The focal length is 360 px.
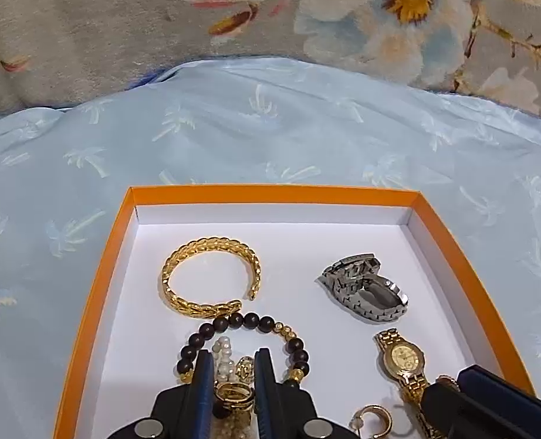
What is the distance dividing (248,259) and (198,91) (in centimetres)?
21.4

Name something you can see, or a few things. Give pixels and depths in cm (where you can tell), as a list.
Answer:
- gold cuff bracelet (212, 275)
- orange-rimmed white tray (92, 308): 14.8 cm
- gold watch (403, 363): 16.2 cm
- gold ring (233, 394)
- silver watch (365, 287): 19.9 cm
- dark bead bracelet (250, 337)

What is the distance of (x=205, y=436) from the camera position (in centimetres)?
7.7

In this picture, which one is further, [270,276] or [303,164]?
[303,164]

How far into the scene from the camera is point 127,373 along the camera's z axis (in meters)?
0.150

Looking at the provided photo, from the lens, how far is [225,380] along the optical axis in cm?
14.1

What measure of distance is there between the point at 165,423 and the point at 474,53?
0.505 m

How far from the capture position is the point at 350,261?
21.3 cm

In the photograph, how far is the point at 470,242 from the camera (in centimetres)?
25.4

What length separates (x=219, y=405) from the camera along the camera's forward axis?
0.129 meters

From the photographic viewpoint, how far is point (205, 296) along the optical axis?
0.194 m

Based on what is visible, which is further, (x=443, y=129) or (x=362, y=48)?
(x=362, y=48)

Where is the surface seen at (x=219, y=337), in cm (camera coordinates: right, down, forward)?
(-2.5, 6.0, 17.4)

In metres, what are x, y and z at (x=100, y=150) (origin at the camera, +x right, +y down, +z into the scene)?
(-0.150, -0.065, 0.295)

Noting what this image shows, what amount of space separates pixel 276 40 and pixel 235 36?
0.046 meters

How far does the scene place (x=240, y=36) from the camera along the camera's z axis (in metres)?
0.365

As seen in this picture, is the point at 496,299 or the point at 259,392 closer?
the point at 259,392

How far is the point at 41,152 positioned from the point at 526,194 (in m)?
0.472
